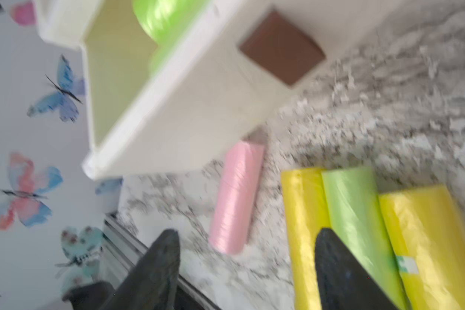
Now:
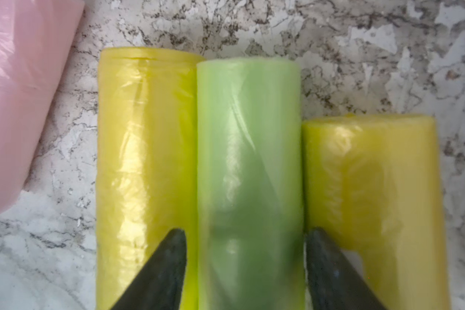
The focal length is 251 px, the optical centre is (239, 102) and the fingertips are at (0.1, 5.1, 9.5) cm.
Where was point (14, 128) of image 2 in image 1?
[244, 209]
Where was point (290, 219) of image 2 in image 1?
[379, 245]
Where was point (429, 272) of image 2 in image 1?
[456, 268]
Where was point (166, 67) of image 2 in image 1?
[308, 176]
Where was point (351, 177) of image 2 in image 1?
[401, 221]
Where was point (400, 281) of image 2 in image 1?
[434, 271]
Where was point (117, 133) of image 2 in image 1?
[292, 206]
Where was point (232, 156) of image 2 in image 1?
[342, 212]
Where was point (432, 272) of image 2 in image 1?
[459, 268]
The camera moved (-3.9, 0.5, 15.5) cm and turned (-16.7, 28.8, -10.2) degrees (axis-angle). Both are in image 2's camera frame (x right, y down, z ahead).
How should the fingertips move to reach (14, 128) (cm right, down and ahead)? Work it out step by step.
In image 1: (244, 209)
Lens distortion: small
Without the rotation = (244, 209) rotated by (16.7, -28.8, 10.2) degrees = (98, 125)
Parallax in x = 98 - 14 = 84 px
Pixels from centre = 98 - 239 = -141 px
Depth = (focal length * move right - pixels from centre * move ahead) / parallax = (251 * (-3.9) - (-141) * 15.5) / 84 = (-978.9 - (-2185.5)) / 84 = 1206.6 / 84 = 14.4 cm
Right of the camera = (x - centre x) * depth / focal length = (14 - 239) * 14.4 / 251 = -12.9 cm
Down from the camera = (y - centre y) * depth / focal length = (128 - 102) * 14.4 / 251 = 1.5 cm
From the fingertips = (right, down, depth) - fingertips = (-12.9, 1.5, 14.4) - (0.1, 5.1, 9.5) = (-13.0, -3.6, 4.9) cm
Is that point where the fingertips would close? no
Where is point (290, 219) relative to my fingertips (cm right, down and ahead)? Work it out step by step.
In image 1: (379, 245)
Lens distortion: small
Without the rotation = (379, 245) rotated by (16.7, -28.8, 10.2) degrees = (218, 157)
Parallax in x = 218 - 290 = -72 px
Pixels from centre = 218 - 239 = -21 px
Depth = (focal length * move right - pixels from centre * move ahead) / parallax = (251 * (-3.9) - (-21) * 15.5) / (-72) = (-978.9 - (-325.5)) / (-72) = -653.4 / (-72) = 9.1 cm
Right of the camera: about 1.9 cm
Down from the camera: about 4.0 cm
From the fingertips = (right, down, depth) - fingertips = (1.9, 4.0, 9.1) - (0.1, 5.1, 9.5) = (1.8, -1.1, -0.4) cm
Is that point where the fingertips would close? maybe
